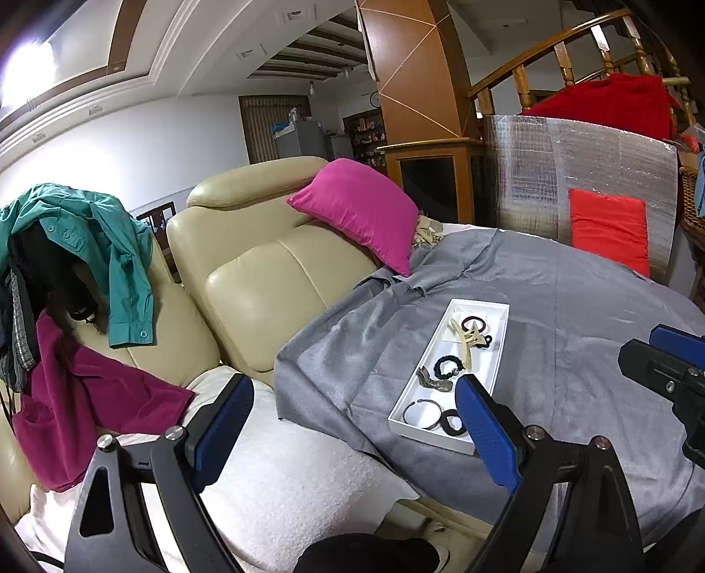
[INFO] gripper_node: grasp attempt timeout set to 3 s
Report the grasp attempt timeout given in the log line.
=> The grasp attempt timeout is 3 s.
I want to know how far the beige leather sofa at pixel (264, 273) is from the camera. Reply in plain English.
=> The beige leather sofa at pixel (264, 273) sits about 64.8 cm away.
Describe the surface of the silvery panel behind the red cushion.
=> Shiny, crinkled and foil-like
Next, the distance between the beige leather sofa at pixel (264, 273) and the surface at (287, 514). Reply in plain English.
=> Approximately 53.2 cm.
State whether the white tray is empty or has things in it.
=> The white tray has several small items in it.
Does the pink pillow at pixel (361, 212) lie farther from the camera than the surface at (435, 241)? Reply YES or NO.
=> NO
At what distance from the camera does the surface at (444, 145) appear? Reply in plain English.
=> Looks like 95.6 cm.
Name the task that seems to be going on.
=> Sorting small accessories
